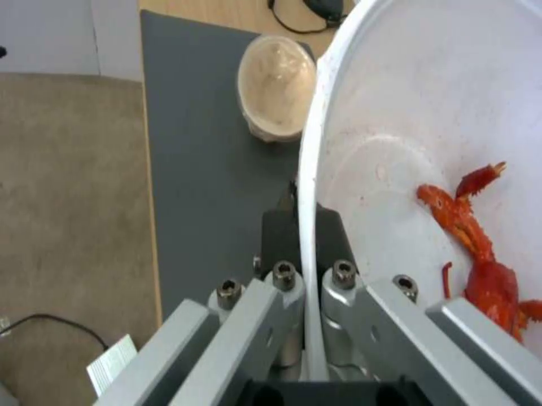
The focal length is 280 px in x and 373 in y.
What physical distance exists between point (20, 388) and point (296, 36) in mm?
1108

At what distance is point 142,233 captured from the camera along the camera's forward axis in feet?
3.60

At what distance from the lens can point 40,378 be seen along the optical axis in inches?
33.18

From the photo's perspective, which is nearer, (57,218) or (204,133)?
(204,133)

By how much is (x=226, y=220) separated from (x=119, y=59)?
48.07 inches

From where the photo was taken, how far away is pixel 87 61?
49.81 inches

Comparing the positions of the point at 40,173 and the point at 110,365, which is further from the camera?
the point at 40,173

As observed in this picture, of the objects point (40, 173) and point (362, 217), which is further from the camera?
point (40, 173)

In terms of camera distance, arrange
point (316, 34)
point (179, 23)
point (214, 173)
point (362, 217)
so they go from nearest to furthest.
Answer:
point (362, 217), point (214, 173), point (179, 23), point (316, 34)

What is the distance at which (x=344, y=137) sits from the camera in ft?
0.58

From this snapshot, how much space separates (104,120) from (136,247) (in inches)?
20.05

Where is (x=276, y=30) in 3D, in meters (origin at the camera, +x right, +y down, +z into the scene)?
(0.014, -0.313, 0.660)

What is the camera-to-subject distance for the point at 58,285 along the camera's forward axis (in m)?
0.95

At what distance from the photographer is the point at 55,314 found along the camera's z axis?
0.91m

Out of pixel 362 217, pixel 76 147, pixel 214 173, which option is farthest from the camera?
pixel 76 147

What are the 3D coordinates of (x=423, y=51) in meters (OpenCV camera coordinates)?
(0.093, -0.070, 0.166)

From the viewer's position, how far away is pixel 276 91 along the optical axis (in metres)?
0.55

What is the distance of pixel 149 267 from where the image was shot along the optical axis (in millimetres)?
1054

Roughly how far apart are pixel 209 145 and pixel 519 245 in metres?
0.39

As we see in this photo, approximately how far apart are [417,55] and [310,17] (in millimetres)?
677

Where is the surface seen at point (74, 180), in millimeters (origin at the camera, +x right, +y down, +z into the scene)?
(-799, -67, 1101)

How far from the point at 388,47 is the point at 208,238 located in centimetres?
30.5

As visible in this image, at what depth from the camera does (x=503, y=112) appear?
0.581ft
